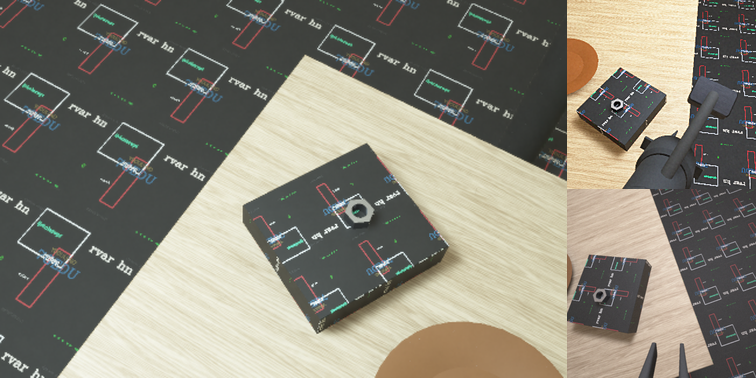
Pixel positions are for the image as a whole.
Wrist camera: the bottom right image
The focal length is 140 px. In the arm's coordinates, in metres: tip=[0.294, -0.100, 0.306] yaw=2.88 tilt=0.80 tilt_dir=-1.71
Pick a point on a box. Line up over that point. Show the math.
Box: pixel (621, 289)
Spot straight below the gripper: (690, 333)
Gap right in the picture ≈ -0.174 m
Gap up in the picture ≈ 0.101 m
Picture right, in the arm's axes = (cos(yaw), sin(yaw)) = (cos(2.88), sin(2.88)) = (-0.966, 0.259)
Picture up, in the arm's axes = (-sin(yaw), cos(yaw)) = (-0.259, -0.966)
Move = gap right × picture right + gap up × picture up = -0.174 × (-0.966, 0.259) + 0.101 × (-0.259, -0.966) = (0.142, -0.143) m
New position = tip + move = (0.294, -0.100) + (0.142, -0.143) = (0.436, -0.243) m
Length of the move = √(0.142² + (-0.143)²) = 0.202 m
Already lined up (within 0.02 m)? 0.202 ≥ 0.02, so no
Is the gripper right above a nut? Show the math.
Nut: pixel (599, 295)
Spot straight below the gripper: (690, 333)
Gap right in the picture ≈ -0.229 m
Gap up in the picture ≈ 0.087 m
Picture right, in the arm's axes = (cos(yaw), sin(yaw)) = (cos(2.88), sin(2.88)) = (-0.966, 0.259)
Picture up, in the arm's axes = (-sin(yaw), cos(yaw)) = (-0.259, -0.966)
Move = gap right × picture right + gap up × picture up = -0.229 × (-0.966, 0.259) + 0.087 × (-0.259, -0.966) = (0.199, -0.143) m
New position = tip + move = (0.294, -0.100) + (0.199, -0.143) = (0.493, -0.243) m
Length of the move = √(0.199² + (-0.143)²) = 0.245 m
Lined up (within 0.02 m)? 0.245 ≥ 0.02, so no
